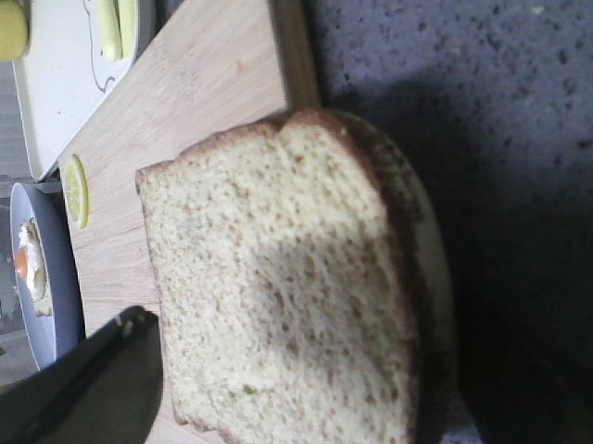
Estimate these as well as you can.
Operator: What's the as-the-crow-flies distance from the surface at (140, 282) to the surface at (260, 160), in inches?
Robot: It's about 7.0 in.
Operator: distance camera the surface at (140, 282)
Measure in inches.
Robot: Depth: 10.9 in.
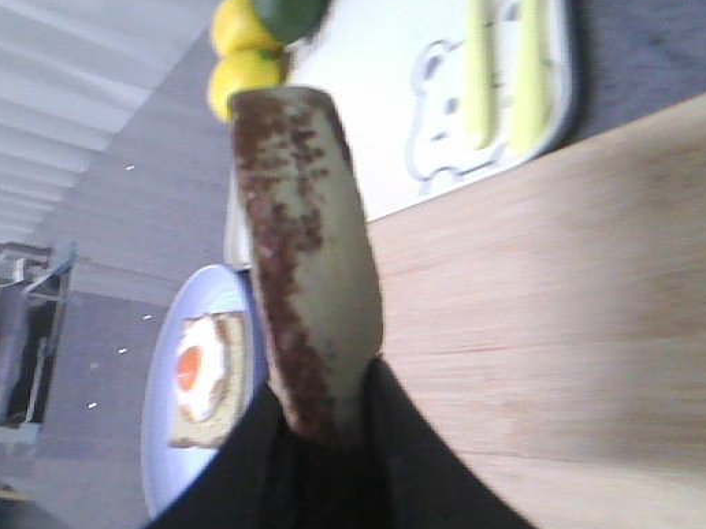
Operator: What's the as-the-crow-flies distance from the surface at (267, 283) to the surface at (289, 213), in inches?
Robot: It's about 0.4 in.
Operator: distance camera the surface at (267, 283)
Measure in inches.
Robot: Depth: 3.6 in.
